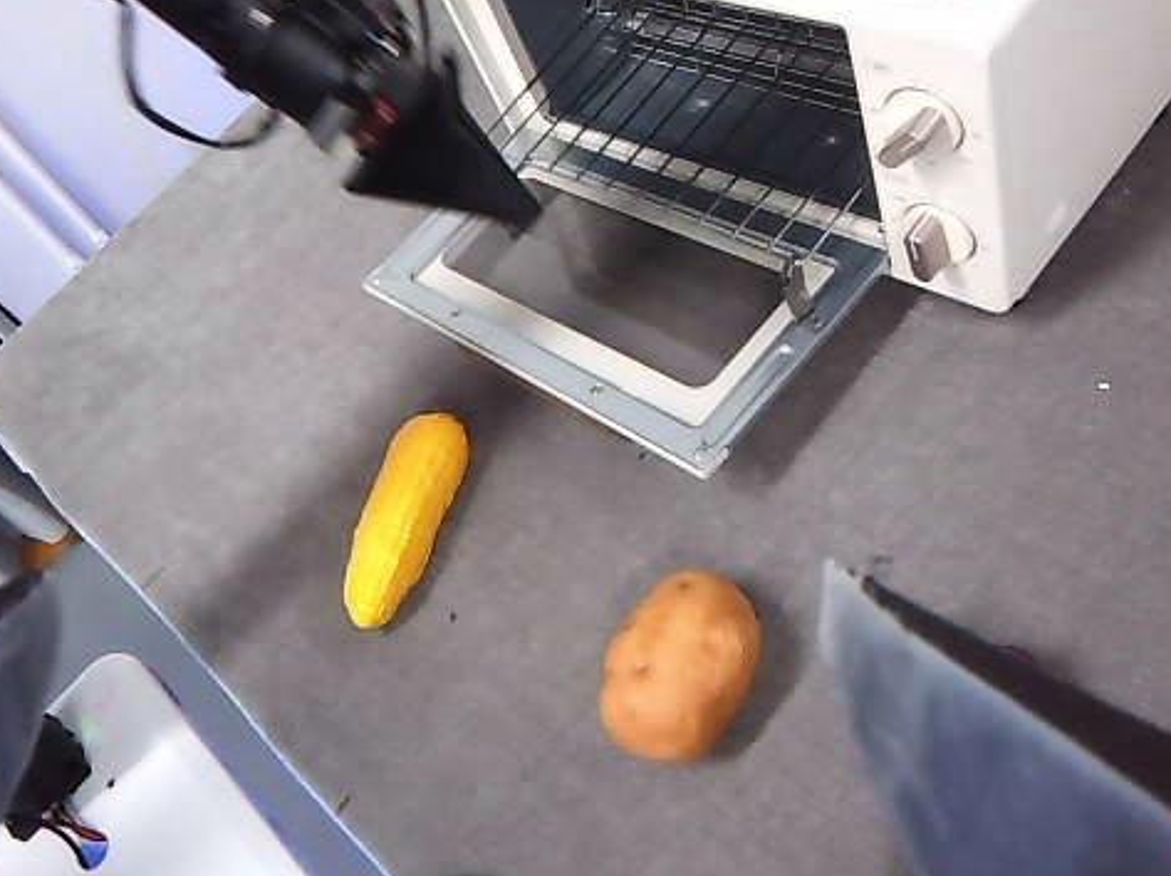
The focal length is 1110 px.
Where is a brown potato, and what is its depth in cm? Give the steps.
Location: (682, 657)
Opposite edges: (622, 628), (740, 706)
Apparent size = √((740 − 622)² + (706 − 628)²) = 141 px
Physical size ≈ 6.2 cm
Depth = focal length × physical size / apparent size = 1110 × 6.2 / 141 = 48.8 cm
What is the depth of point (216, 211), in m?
0.935
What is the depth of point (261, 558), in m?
0.705
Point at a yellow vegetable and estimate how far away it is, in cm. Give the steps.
Location: (424, 461)
Opposite edges: (357, 626), (445, 413)
Apparent size = √((445 − 357)² + (626 − 413)²) = 230 px
Physical size ≈ 13.4 cm
Depth = focal length × physical size / apparent size = 1110 × 13.4 / 230 = 64.7 cm
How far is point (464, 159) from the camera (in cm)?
49.7
